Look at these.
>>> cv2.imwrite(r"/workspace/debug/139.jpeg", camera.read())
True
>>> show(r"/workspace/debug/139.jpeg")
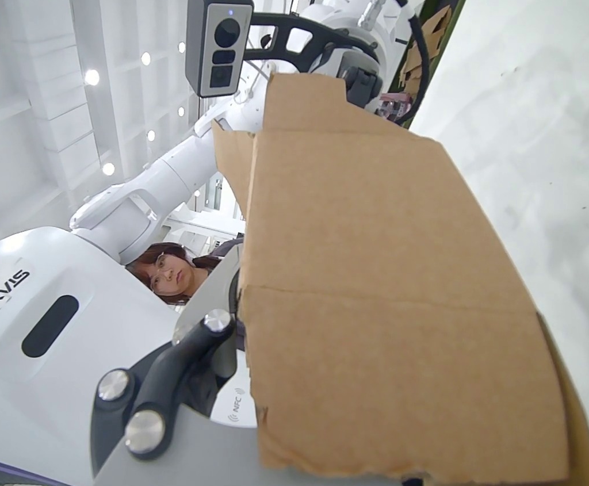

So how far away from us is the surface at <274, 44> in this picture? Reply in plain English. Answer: Looking through the camera, the surface at <274, 44> is about 21.2 cm away.
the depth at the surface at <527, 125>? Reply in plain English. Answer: The estimated depth of the surface at <527, 125> from the camera is 29.8 cm.
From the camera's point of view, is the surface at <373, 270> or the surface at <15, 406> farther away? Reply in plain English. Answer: As for the surface at <15, 406> and the surface at <373, 270>, the farther away is the surface at <15, 406>.
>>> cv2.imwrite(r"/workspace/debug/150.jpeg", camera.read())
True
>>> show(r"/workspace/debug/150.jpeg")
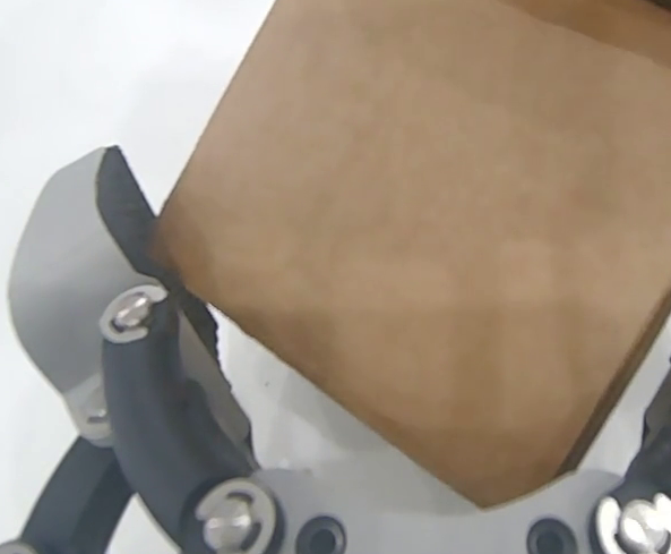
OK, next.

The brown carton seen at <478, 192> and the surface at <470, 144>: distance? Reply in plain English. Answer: The estimated distance from the surface at <470, 144> to the brown carton seen at <478, 192> is 0.8 cm.
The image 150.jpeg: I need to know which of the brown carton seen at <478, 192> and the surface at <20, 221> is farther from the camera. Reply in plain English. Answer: Between the brown carton seen at <478, 192> and the surface at <20, 221>, the more distant from the lens is the surface at <20, 221>.
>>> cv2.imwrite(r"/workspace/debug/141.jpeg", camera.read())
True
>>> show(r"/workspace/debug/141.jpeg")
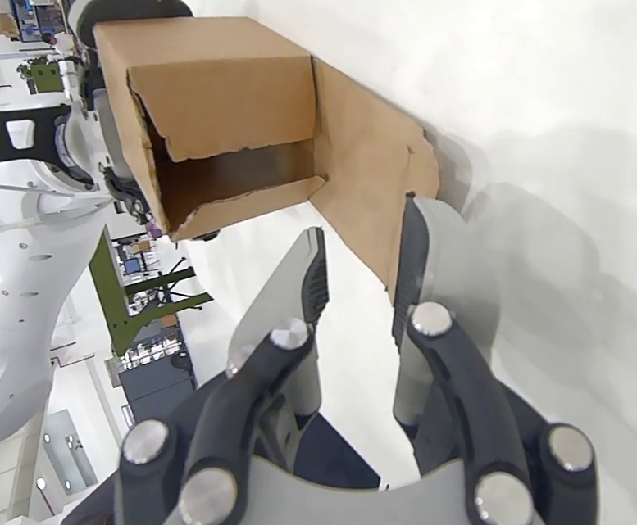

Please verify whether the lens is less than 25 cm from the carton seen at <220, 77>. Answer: Yes.
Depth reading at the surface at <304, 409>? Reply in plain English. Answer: The distance from the camera to the surface at <304, 409> comes out to 9.1 cm.
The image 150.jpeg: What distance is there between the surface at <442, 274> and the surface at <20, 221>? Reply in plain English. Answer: The distance of the surface at <442, 274> from the surface at <20, 221> is about 16.9 cm.
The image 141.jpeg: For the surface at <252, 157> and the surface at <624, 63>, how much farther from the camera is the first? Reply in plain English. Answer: The camera's distance to the surface at <252, 157> is greater than its distance to the surface at <624, 63> by 13.6 cm.
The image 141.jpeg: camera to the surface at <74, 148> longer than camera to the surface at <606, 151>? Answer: Yes.
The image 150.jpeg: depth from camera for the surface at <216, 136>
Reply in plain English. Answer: From the lens, the surface at <216, 136> is about 10.2 cm away.
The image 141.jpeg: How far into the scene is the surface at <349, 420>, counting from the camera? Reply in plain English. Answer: In camera coordinates, the surface at <349, 420> has a depth of 29.4 cm.
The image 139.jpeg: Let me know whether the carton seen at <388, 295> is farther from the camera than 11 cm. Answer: No.
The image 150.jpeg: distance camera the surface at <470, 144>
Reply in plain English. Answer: The image puts the surface at <470, 144> at a depth of 8.5 cm.
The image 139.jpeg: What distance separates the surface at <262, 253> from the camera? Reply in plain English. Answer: The camera is separated from the surface at <262, 253> by 7.5 cm.
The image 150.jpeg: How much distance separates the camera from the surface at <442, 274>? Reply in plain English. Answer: The camera sees the surface at <442, 274> at a depth of 8.9 cm.
